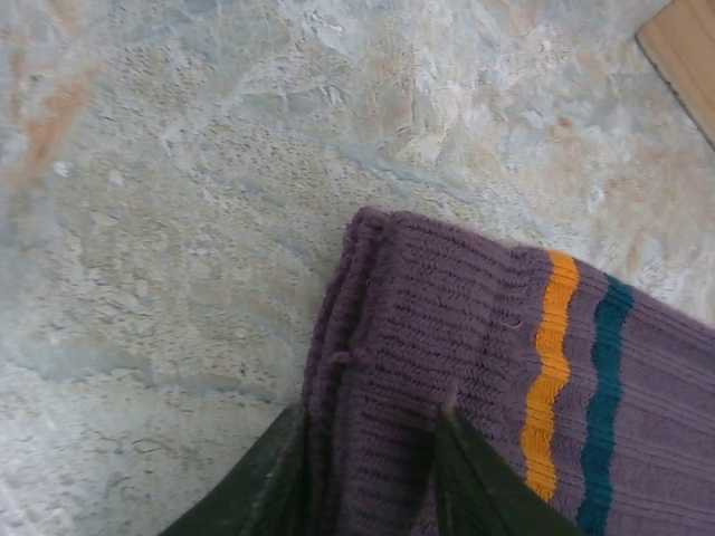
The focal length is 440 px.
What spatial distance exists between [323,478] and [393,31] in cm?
12.4

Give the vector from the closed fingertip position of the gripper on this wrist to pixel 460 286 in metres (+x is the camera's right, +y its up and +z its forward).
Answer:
(0.020, 0.031, 0.004)

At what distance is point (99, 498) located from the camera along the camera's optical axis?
86 millimetres

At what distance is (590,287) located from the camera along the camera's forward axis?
115mm

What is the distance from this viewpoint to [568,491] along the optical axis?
4.06 inches

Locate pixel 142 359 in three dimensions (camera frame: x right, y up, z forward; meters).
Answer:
(-0.047, -0.019, 0.094)

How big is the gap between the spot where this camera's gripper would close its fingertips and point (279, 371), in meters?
0.025

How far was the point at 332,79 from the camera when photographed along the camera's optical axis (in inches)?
4.82

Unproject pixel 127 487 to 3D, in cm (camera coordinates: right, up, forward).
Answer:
(-4.8, -4.4, 8.8)

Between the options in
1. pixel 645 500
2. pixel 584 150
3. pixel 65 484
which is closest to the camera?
pixel 65 484

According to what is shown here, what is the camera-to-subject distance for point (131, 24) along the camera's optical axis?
0.108 metres

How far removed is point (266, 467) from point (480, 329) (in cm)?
5.6

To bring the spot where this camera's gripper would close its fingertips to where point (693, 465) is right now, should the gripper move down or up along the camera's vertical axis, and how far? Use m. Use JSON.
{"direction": "down", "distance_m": 0.021}

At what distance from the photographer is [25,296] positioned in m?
0.089

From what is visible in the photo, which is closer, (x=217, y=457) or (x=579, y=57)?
(x=217, y=457)

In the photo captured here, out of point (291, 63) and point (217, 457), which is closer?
point (217, 457)

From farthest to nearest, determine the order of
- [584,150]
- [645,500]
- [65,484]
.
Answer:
[584,150] → [645,500] → [65,484]

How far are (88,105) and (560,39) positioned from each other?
151 mm

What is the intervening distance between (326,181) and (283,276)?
28 millimetres

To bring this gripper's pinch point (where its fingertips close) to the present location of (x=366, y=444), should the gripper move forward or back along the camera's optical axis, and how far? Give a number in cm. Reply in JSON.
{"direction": "back", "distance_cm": 2.2}

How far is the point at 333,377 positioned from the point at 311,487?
0.073 ft

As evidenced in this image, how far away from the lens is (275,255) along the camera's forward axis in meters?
0.107

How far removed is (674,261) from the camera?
0.486 feet

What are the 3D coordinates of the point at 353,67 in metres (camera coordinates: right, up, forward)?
(-0.002, 0.058, 0.125)

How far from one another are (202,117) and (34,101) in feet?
0.118

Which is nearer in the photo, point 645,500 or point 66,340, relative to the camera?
point 66,340

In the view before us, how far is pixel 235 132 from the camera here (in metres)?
0.111
